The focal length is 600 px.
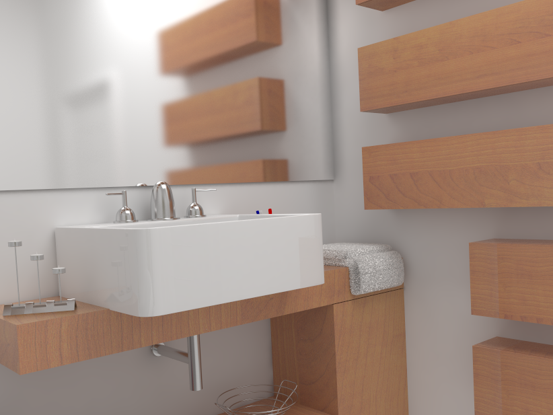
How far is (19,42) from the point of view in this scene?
1.77 metres

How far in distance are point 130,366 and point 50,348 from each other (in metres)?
0.58

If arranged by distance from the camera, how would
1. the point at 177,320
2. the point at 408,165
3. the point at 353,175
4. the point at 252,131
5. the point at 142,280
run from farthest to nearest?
the point at 353,175 > the point at 252,131 > the point at 408,165 > the point at 177,320 > the point at 142,280

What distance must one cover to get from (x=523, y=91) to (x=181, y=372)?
5.02ft

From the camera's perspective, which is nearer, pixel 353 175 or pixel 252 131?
pixel 252 131

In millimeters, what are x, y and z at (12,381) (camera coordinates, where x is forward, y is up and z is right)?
(1740, -517, -787)

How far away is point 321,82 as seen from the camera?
8.64 ft

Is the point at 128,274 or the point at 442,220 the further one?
the point at 442,220

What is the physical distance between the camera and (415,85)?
215 cm

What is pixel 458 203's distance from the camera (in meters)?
2.04

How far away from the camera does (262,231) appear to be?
168 centimetres

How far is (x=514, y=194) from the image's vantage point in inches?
74.7

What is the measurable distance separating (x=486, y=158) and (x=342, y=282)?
2.15 ft

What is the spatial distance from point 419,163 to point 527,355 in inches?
28.7

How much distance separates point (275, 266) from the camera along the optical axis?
5.62ft

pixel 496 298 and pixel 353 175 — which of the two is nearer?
pixel 496 298

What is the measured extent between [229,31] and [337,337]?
122 cm

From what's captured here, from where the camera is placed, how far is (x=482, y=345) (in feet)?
6.66

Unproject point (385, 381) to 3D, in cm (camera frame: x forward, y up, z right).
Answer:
(234, -69, 43)

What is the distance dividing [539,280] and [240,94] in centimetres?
125

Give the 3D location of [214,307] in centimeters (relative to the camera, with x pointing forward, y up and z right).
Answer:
(180, -30, -19)

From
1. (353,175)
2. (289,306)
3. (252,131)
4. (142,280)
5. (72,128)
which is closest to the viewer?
(142,280)

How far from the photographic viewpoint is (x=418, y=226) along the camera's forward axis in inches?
93.1
